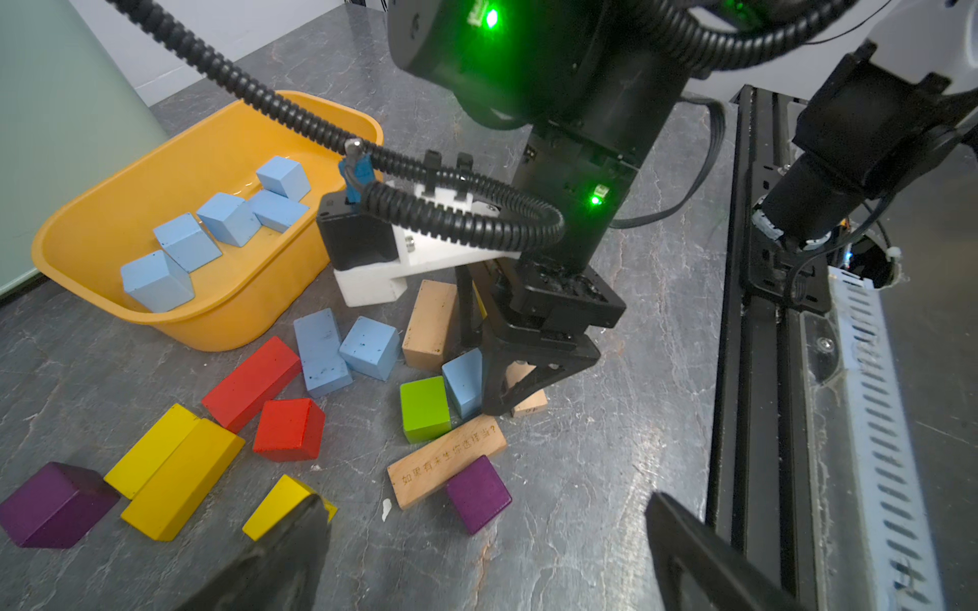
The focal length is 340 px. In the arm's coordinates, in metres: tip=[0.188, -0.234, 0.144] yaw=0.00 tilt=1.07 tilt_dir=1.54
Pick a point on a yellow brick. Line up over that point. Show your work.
Yellow brick: pixel (174, 491)
Going straight down, the gripper lands at: (476, 529)
Offset right in the picture ≈ -0.180 m
Offset up in the picture ≈ 0.019 m
Picture right, in the arm's axes = (cos(yaw), sin(yaw)) = (cos(0.00), sin(0.00)) = (1.000, 0.000)
Picture up, in the arm's axes = (-sin(yaw), cos(yaw)) = (0.000, 1.000)
Move = offset right × picture right + offset up × picture up = -0.180 × (1.000, 0.000) + 0.019 × (0.000, 1.000) = (-0.180, 0.019) m
New position = tip + move = (0.188, -0.234) + (-0.180, 0.019) = (0.008, -0.215) m
Length of the move = √((-0.180)² + 0.019²) = 0.181 m
Already lined up (within 0.02 m)? 0.181 ≥ 0.02, so no
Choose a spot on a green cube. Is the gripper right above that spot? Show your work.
Green cube: pixel (423, 395)
Going straight down, the gripper lands at: (476, 529)
Offset right in the picture ≈ -0.036 m
Offset up in the picture ≈ 0.070 m
Picture right, in the arm's axes = (cos(yaw), sin(yaw)) = (cos(0.00), sin(0.00)) = (1.000, 0.000)
Picture up, in the arm's axes = (-sin(yaw), cos(yaw)) = (0.000, 1.000)
Move = offset right × picture right + offset up × picture up = -0.036 × (1.000, 0.000) + 0.070 × (0.000, 1.000) = (-0.036, 0.070) m
New position = tip + move = (0.188, -0.234) + (-0.036, 0.070) = (0.152, -0.164) m
Length of the move = √((-0.036)² + 0.070²) = 0.079 m
Lined up (within 0.02 m)? 0.079 ≥ 0.02, so no
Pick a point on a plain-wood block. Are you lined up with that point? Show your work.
Plain-wood block: pixel (423, 472)
Going straight down, the gripper lands at: (476, 529)
Offset right in the picture ≈ -0.034 m
Offset up in the picture ≈ 0.029 m
Picture right, in the arm's axes = (cos(yaw), sin(yaw)) = (cos(0.00), sin(0.00)) = (1.000, 0.000)
Picture up, in the arm's axes = (-sin(yaw), cos(yaw)) = (0.000, 1.000)
Move = offset right × picture right + offset up × picture up = -0.034 × (1.000, 0.000) + 0.029 × (0.000, 1.000) = (-0.034, 0.029) m
New position = tip + move = (0.188, -0.234) + (-0.034, 0.029) = (0.154, -0.205) m
Length of the move = √((-0.034)² + 0.029²) = 0.045 m
Lined up (within 0.02 m)? 0.045 ≥ 0.02, so no
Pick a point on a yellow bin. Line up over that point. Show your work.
Yellow bin: pixel (97, 234)
Going straight down, the gripper lands at: (476, 529)
Offset right in the picture ≈ -0.297 m
Offset up in the picture ≈ 0.182 m
Picture right, in the arm's axes = (cos(yaw), sin(yaw)) = (cos(0.00), sin(0.00)) = (1.000, 0.000)
Picture up, in the arm's axes = (-sin(yaw), cos(yaw)) = (0.000, 1.000)
Move = offset right × picture right + offset up × picture up = -0.297 × (1.000, 0.000) + 0.182 × (0.000, 1.000) = (-0.297, 0.182) m
New position = tip + move = (0.188, -0.234) + (-0.297, 0.182) = (-0.109, -0.052) m
Length of the move = √((-0.297)² + 0.182²) = 0.348 m
Already lined up (within 0.02 m)? 0.348 ≥ 0.02, so no
